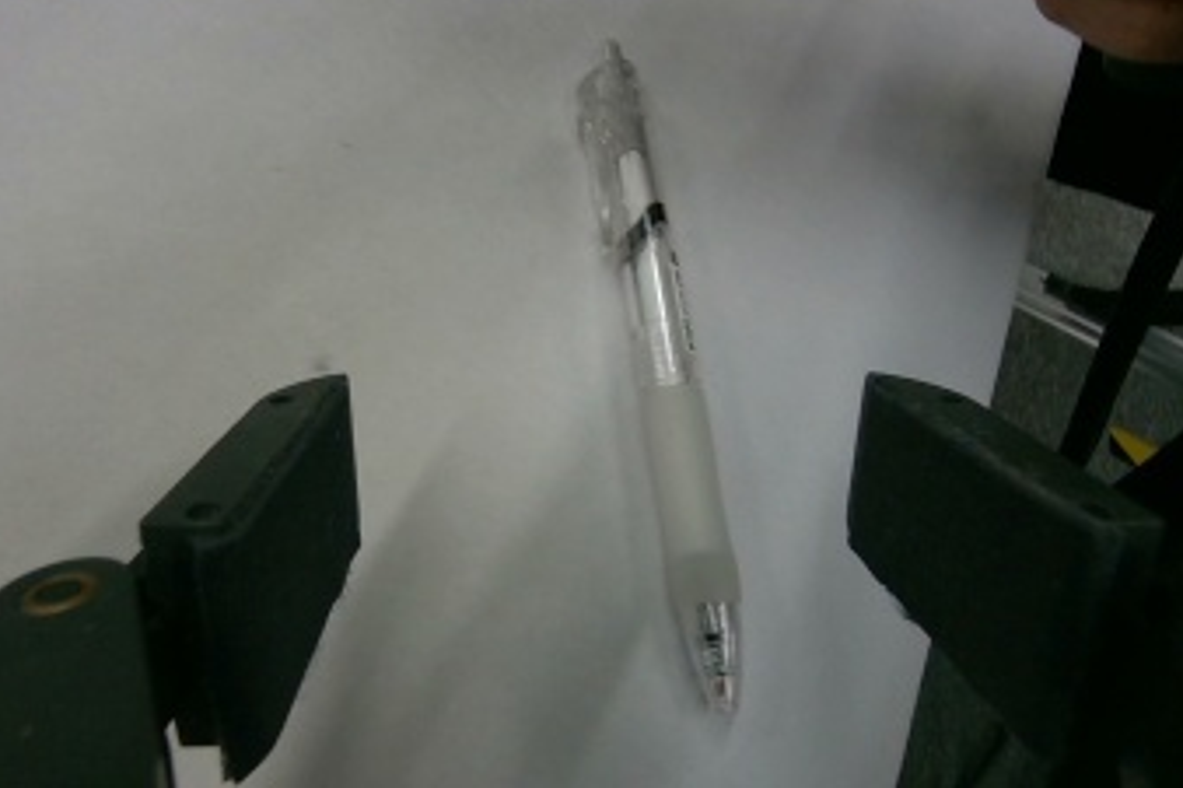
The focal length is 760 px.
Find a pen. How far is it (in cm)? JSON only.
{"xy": [659, 358], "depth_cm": 14.6}
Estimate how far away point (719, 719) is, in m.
0.122
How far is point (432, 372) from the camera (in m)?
0.142
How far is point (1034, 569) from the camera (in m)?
0.067
